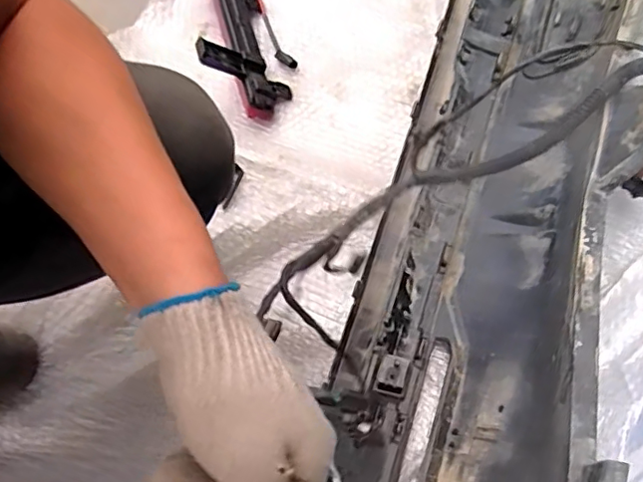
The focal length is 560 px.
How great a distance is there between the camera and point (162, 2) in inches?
34.10

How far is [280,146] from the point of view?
70.1cm

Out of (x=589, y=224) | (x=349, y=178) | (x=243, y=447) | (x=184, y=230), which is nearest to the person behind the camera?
(x=243, y=447)

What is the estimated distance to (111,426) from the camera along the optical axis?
0.565m

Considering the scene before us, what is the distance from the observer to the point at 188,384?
25.1 centimetres

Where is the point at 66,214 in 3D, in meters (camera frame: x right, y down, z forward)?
(-0.137, -0.011, 0.330)

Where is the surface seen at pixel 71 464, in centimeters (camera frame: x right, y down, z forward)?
(-24.1, 22.1, 55.1)

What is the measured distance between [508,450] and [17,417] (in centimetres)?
48.2

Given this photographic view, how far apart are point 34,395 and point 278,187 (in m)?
0.334

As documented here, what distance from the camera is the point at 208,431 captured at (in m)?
0.242

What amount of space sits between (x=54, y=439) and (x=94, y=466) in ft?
0.167

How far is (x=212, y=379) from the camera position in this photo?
250mm

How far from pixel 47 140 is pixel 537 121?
0.514 meters

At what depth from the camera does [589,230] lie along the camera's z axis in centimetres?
37.6

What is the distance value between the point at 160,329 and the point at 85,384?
0.374 metres

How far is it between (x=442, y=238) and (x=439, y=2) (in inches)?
14.59

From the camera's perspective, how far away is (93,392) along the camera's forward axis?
581 millimetres

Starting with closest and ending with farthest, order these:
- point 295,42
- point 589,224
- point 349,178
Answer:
point 589,224
point 349,178
point 295,42

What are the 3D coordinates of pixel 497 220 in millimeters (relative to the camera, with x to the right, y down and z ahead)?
(200, -21, 613)

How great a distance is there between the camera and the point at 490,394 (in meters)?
0.512

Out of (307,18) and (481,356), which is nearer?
(481,356)

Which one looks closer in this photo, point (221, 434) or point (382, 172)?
point (221, 434)
